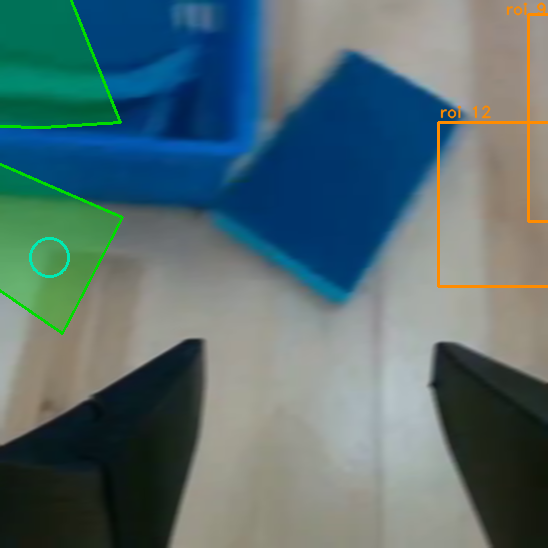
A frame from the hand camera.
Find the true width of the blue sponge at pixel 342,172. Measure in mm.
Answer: 63
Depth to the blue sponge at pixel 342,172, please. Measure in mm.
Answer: 210
